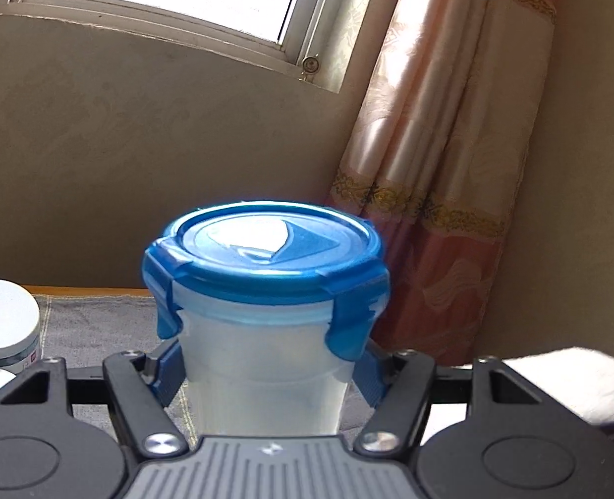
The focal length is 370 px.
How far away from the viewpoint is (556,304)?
914mm

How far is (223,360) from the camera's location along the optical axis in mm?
94

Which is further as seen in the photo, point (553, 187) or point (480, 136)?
point (553, 187)

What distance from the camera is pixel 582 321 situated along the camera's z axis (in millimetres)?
847

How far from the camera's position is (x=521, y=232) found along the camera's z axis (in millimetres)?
1003

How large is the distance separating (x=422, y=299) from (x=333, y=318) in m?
0.81

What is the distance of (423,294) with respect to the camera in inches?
33.21

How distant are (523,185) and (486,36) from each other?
486 mm

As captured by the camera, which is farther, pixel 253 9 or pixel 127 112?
pixel 253 9

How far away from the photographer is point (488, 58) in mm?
688

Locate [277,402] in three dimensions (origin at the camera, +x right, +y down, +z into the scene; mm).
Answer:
(-8, 45, 103)

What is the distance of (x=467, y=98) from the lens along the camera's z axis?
0.73 m

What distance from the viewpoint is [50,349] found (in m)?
0.32

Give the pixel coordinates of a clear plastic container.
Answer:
(265,334)

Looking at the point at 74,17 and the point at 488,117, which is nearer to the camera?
the point at 74,17

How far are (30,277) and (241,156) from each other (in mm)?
491

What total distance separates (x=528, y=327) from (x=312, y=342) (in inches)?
45.00

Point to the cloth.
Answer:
(583,390)

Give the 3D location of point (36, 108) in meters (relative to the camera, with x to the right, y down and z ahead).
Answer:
(-0.437, -0.234, 0.453)
